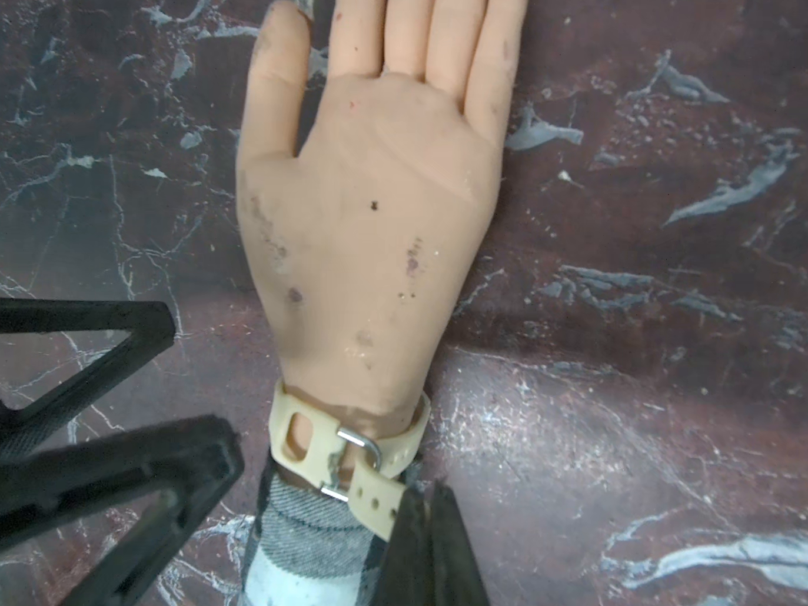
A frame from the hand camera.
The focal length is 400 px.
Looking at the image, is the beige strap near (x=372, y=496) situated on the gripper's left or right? Left.
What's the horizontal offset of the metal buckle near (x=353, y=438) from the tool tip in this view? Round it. 2 centimetres to the left.
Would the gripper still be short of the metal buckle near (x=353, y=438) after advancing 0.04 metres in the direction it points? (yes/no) No.
